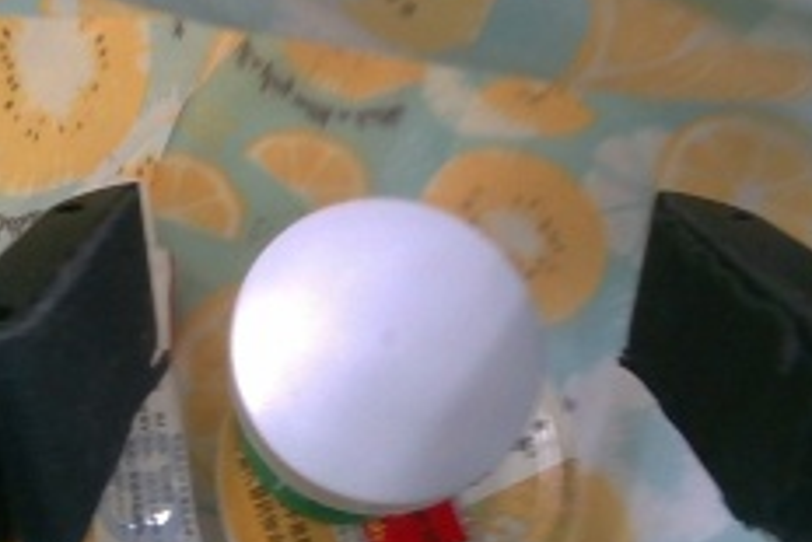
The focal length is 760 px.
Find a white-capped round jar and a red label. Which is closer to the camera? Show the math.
White-capped round jar: pixel (386, 337), depth ≈ 9.6 cm
Red label: pixel (411, 536), depth ≈ 14.1 cm
Comparison: 9.6 < 14.1
Closer to the camera: white-capped round jar
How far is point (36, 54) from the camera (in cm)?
19.1
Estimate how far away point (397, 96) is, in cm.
20.1
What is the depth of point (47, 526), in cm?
8.2
